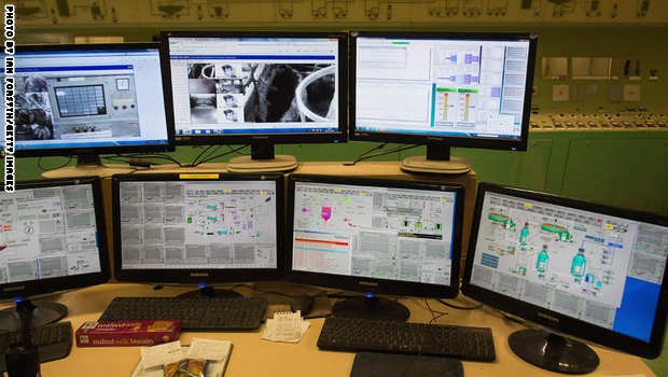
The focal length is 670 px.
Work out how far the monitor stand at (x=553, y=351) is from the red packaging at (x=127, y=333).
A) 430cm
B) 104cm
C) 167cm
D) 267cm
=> B) 104cm
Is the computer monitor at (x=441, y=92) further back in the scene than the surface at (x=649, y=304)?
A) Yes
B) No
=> A) Yes
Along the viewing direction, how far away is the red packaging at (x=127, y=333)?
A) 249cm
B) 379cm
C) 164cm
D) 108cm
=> C) 164cm
